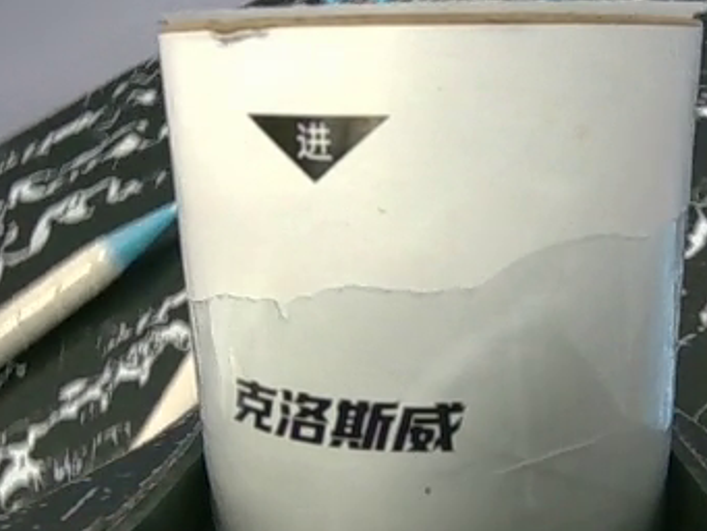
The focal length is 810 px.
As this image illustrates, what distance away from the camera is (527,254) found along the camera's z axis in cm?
7.7

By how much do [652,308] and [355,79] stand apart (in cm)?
4.2

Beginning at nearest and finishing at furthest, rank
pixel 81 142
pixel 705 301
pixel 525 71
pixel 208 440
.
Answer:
pixel 525 71
pixel 208 440
pixel 705 301
pixel 81 142

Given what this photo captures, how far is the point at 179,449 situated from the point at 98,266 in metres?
0.419

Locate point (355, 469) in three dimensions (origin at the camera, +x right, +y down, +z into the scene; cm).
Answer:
(0.0, 2.1, 8.3)

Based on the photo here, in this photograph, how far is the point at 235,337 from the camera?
3.47 inches

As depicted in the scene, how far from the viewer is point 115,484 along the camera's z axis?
10.0 centimetres

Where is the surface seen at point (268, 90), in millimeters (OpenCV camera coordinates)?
(-8, -16, 77)

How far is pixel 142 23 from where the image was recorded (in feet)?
2.194

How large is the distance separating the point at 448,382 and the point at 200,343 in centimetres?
3.2

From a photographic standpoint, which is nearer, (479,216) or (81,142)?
(479,216)

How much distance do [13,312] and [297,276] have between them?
46.3 cm

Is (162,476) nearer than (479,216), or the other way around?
(479,216)

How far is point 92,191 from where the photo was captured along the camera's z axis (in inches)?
22.80

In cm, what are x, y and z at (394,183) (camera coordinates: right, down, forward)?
(0.4, -0.7, 7.5)

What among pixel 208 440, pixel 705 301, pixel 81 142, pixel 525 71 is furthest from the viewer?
pixel 81 142

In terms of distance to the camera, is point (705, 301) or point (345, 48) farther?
point (705, 301)

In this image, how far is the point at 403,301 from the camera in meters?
0.078

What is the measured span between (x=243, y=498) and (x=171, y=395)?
0.368 metres

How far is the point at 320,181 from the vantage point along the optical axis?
0.077 metres

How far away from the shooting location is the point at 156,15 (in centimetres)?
67.2

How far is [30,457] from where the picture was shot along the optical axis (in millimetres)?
467

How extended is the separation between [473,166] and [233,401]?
0.038m
